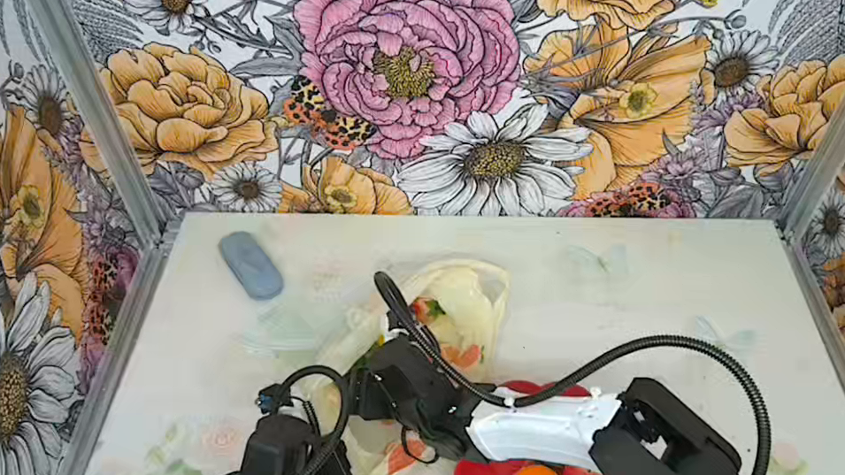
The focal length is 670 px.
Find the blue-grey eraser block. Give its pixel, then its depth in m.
(241, 252), 1.156 m
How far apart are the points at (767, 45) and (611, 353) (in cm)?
67.9
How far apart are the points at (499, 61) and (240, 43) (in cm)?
39.1
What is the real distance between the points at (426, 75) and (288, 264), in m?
0.40
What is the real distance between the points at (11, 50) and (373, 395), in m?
0.65
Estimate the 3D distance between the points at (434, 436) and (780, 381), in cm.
60.2
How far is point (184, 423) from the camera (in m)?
0.97
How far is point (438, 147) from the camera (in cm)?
115.4
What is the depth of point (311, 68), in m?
1.04
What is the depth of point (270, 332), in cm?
109.7
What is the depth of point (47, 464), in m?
0.96
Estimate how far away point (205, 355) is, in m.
1.07
